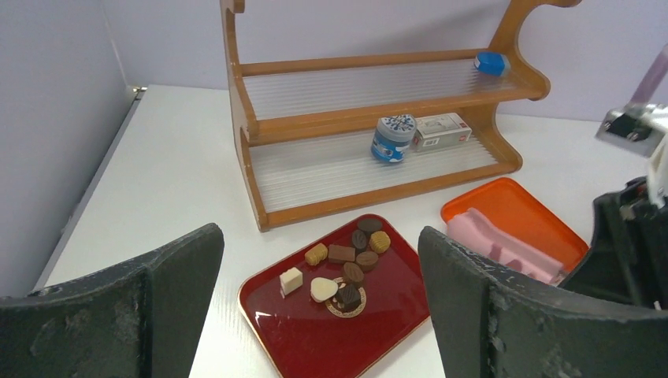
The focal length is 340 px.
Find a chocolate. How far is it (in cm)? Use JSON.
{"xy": [342, 253], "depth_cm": 46.5}
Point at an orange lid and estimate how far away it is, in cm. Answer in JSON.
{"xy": [513, 210], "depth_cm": 58.4}
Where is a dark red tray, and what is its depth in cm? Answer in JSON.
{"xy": [321, 346], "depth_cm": 40.0}
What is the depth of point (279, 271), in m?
0.448
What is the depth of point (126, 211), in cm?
48.4
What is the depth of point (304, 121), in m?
0.426
